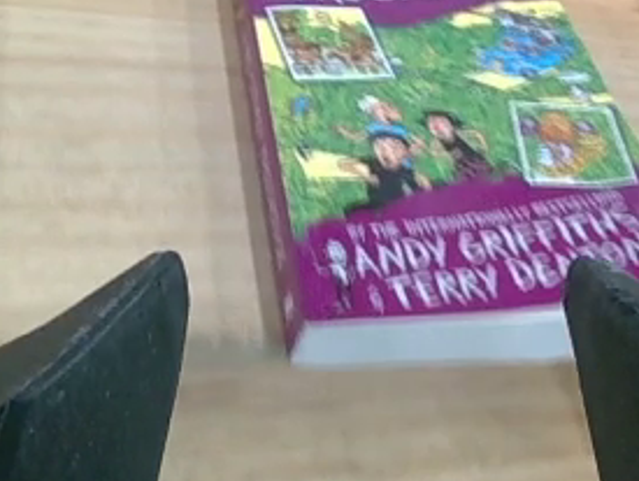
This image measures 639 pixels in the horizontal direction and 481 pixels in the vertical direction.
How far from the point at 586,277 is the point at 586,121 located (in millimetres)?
201

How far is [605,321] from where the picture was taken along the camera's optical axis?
12.3cm

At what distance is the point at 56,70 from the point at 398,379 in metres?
0.294

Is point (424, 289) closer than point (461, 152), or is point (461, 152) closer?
point (424, 289)

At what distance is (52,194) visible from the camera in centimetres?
28.4

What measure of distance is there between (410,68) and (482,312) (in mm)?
103

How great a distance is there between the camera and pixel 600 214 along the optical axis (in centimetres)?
29.5

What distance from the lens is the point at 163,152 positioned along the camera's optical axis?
0.304 m

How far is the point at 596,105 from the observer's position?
12.90 inches

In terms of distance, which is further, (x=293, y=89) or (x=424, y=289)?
(x=293, y=89)

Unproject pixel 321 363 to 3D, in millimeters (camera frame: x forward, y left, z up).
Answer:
(273, -1, -36)

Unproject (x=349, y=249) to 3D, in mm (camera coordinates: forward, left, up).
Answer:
(270, -9, -2)

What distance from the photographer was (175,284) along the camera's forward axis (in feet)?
0.453

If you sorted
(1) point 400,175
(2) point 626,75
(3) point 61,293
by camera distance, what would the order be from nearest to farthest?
(3) point 61,293 → (1) point 400,175 → (2) point 626,75

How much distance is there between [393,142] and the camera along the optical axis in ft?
0.988

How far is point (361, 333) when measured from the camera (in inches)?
10.30

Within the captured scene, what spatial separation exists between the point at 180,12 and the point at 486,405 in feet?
1.007

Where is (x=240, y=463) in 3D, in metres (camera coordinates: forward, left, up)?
(0.480, 0.039, -0.113)

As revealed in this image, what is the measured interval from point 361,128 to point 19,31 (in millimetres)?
124

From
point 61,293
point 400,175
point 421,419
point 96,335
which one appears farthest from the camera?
point 421,419

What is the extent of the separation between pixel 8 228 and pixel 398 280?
0.115 meters

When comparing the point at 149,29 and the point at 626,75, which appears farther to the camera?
the point at 626,75

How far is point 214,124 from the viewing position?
0.317m
